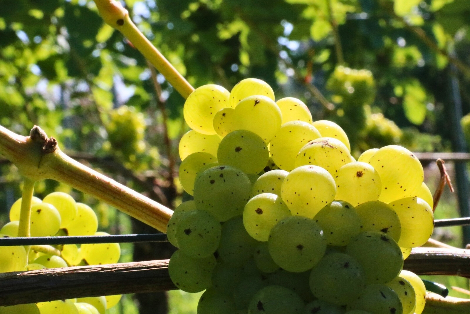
How far is the yellow grape @ <397, 172> from me, looking through this camera? I need it in mm. Digits only.
Answer: 183
If you measured straight from the green grape @ <222, 191> to the brown vine branch @ <441, 183> with a ruler, what would you get? I need it in mm. Digits only.
Answer: 82
I want to know how far the point at <280, 257> is from the camera. I need it in mm. Digits only.
Answer: 162
If you stretched a string from the grape stem @ <26, 208> straight to the yellow grape @ <397, 172>, how long would it be? I need it in mm. Digits only.
Answer: 105
Compute the depth of the brown vine branch @ <441, 183> in camera coordinates. I need it in mm. Digits only.
Answer: 217
Who's closer to the camera, the green grape @ <222, 191> or the point at <286, 109>?
Answer: green grape @ <222, 191>
